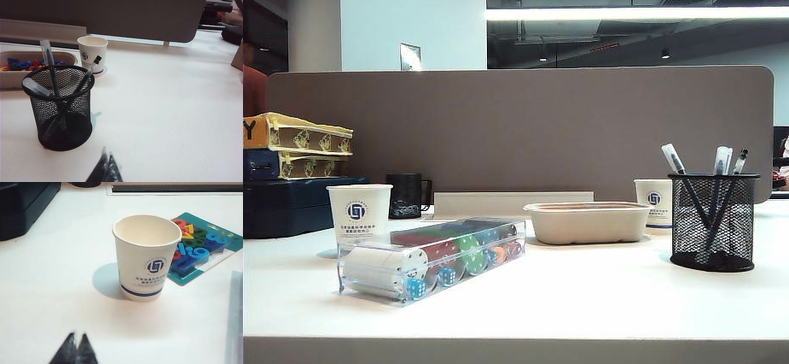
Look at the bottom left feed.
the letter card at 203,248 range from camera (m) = 0.396
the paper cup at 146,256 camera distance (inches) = 10.6
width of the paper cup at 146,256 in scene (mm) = 62
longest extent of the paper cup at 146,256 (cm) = 9.8
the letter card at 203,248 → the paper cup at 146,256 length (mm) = 164
